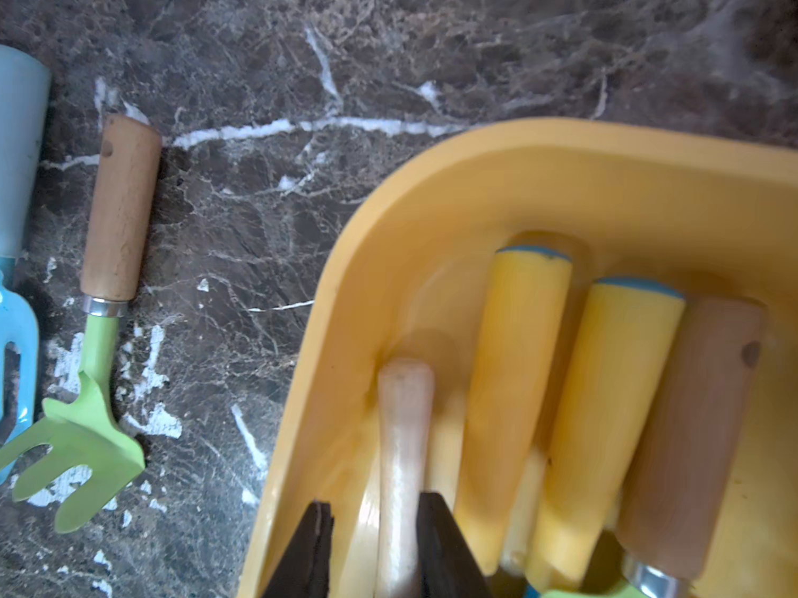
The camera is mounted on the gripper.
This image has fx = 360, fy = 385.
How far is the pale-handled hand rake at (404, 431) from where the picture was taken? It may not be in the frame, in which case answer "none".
Estimated at 13.3 cm.
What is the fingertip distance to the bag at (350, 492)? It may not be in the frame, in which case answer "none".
none
